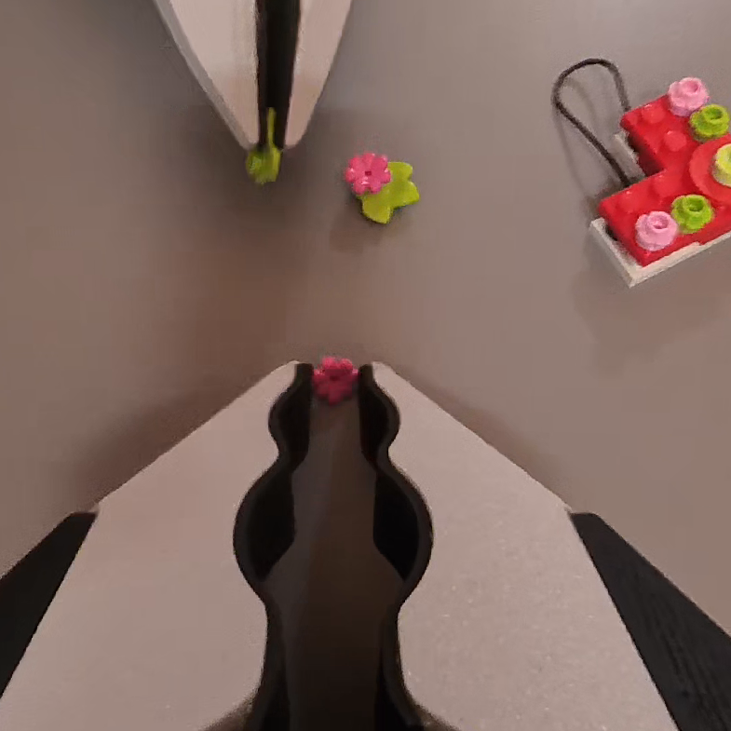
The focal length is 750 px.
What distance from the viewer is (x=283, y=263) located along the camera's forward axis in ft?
0.551

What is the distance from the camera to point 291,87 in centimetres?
14.1

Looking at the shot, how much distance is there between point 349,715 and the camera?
0.131 metres

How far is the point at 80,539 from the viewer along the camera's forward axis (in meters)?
0.089

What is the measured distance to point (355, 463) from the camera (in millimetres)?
150

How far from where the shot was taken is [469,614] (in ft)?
0.262

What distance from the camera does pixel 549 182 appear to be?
0.570 ft

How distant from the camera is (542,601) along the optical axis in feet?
0.268

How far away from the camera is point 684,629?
78 mm
